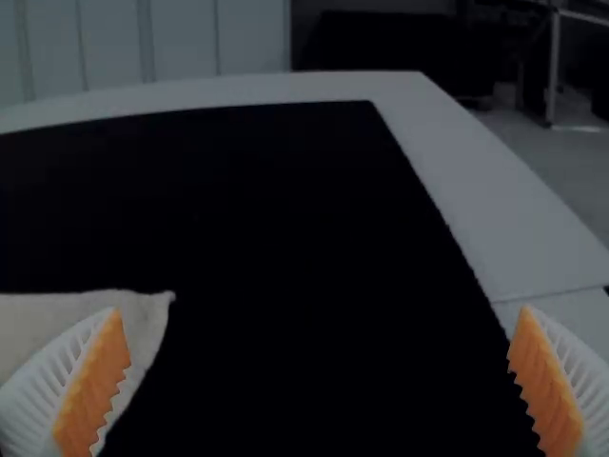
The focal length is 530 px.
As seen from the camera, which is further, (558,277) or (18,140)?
(18,140)

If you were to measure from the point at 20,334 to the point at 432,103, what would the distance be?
829 millimetres

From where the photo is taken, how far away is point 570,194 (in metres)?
2.380

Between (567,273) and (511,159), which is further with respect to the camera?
(511,159)

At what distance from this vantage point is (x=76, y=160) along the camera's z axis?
0.679m

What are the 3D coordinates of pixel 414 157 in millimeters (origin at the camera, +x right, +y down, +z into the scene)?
(144, -113, 720)

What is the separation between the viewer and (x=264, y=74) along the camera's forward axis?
1.125 metres

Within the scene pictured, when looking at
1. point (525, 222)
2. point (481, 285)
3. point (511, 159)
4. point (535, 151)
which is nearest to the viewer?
point (481, 285)

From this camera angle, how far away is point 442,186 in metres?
0.646

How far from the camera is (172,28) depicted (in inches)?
129.86

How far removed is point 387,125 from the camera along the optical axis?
778 millimetres

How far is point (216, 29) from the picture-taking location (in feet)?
10.982

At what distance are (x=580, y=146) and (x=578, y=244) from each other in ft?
9.706

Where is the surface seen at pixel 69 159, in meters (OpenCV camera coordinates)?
(-0.352, -0.115, 0.686)

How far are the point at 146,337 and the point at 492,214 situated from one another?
0.409m

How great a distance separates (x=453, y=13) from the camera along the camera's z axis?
4038 mm

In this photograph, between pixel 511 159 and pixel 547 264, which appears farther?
pixel 511 159

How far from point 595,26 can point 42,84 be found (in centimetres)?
414.9

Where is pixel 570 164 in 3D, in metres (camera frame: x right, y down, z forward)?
(1.531, -0.438, 2.733)

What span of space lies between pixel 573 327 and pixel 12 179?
2.363 feet

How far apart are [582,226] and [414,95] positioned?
52.1cm

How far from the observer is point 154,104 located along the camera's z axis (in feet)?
3.132

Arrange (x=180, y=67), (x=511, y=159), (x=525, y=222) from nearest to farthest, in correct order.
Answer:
(x=525, y=222)
(x=511, y=159)
(x=180, y=67)
